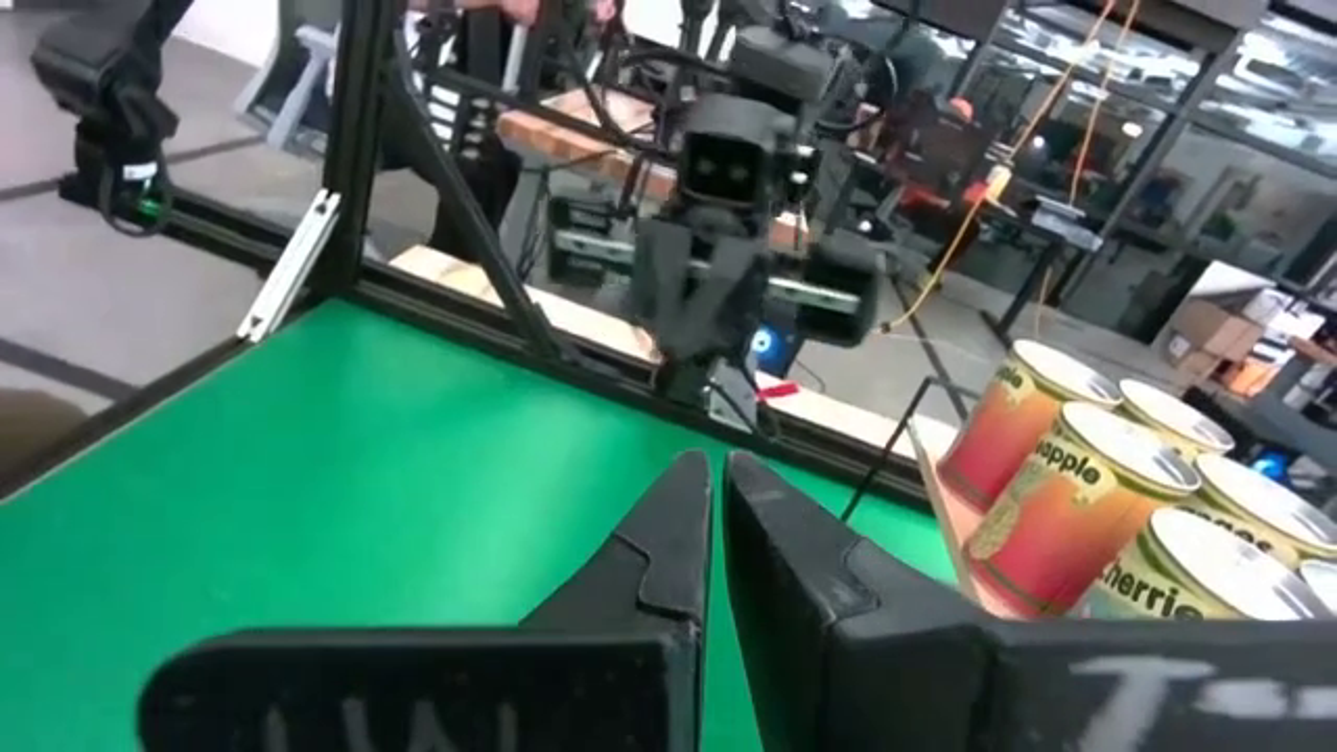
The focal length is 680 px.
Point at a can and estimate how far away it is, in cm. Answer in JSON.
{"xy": [1101, 473], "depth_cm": 31.9}
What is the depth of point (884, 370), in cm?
337.4
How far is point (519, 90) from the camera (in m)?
1.657
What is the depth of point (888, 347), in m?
3.708
